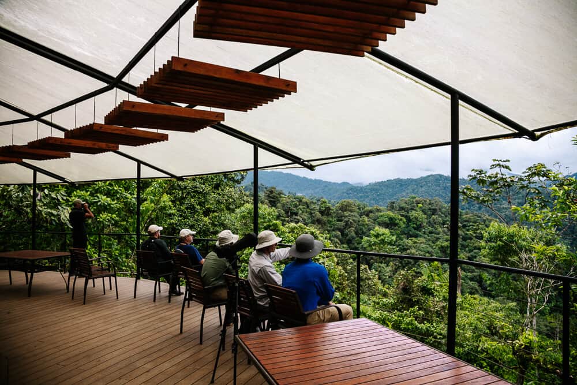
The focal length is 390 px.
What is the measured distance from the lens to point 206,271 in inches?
159

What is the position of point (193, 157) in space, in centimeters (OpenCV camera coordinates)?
(-163, -59, 666)

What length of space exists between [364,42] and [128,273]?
7620 millimetres

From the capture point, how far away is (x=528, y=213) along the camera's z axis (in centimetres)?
1012

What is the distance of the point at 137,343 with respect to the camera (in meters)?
3.97

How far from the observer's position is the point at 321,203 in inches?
948

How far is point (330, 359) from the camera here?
190 cm

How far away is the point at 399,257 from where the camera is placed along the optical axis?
3.75 metres

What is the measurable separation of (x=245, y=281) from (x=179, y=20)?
2143 millimetres

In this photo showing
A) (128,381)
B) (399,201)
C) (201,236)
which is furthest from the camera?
(399,201)

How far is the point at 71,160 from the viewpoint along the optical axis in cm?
795

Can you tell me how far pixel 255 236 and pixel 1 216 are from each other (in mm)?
12282

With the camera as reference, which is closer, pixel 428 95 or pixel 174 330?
pixel 428 95

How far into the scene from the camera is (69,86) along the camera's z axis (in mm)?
4918

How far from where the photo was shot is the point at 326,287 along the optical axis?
3.01 meters

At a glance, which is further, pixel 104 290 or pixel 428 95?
pixel 104 290

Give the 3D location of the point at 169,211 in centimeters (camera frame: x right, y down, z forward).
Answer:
(-521, 83, 1702)

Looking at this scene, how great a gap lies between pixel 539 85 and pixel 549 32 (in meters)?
0.62

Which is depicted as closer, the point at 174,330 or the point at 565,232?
the point at 174,330

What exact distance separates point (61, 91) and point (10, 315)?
9.73ft

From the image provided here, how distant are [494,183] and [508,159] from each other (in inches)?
47.4

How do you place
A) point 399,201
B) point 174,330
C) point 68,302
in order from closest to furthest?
point 174,330 < point 68,302 < point 399,201

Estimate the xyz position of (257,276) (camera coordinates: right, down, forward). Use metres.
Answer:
(-0.28, 0.75, 3.47)
